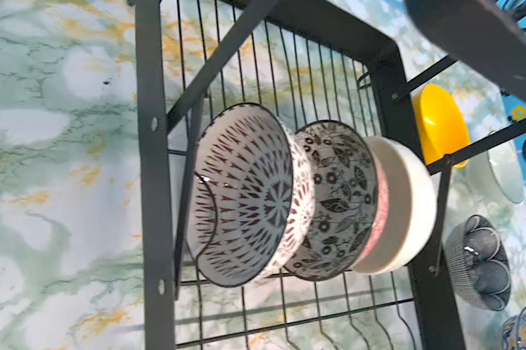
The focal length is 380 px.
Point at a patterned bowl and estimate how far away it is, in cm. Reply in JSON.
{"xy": [253, 204], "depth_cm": 27.3}
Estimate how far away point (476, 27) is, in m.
0.12
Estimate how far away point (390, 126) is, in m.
0.46
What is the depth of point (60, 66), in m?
0.27
